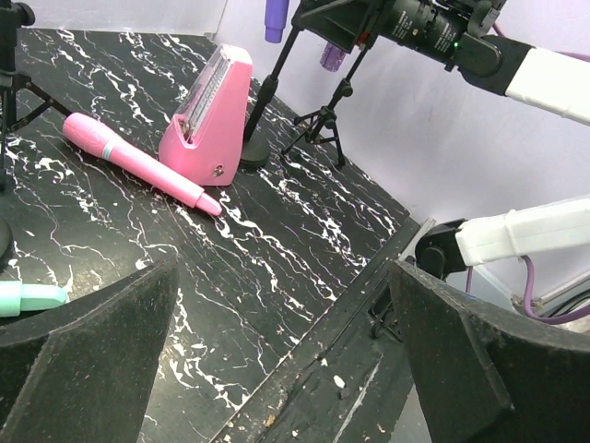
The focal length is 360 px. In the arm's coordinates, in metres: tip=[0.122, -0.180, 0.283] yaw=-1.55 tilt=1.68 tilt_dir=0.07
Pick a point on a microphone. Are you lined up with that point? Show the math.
Microphone: pixel (85, 131)
Spot straight below the gripper: below the picture
Gap right in the picture ≈ -0.183 m
Gap up in the picture ≈ 0.333 m
Picture right, in the arm's axes = (cos(yaw), sin(yaw)) = (cos(-1.55), sin(-1.55)) = (0.021, -1.000)
Picture up, in the arm's axes = (-sin(yaw), cos(yaw)) = (1.000, 0.021)
Move = gap right × picture right + gap up × picture up = -0.183 × (0.021, -1.000) + 0.333 × (1.000, 0.021) = (0.329, 0.190) m
Goal = tip + move = (0.122, -0.180) + (0.329, 0.190) = (0.451, 0.010) m
Distance to move = √(0.329² + 0.190²) = 0.380 m
Lined up (within 0.02 m)? 0.380 ≥ 0.02, so no
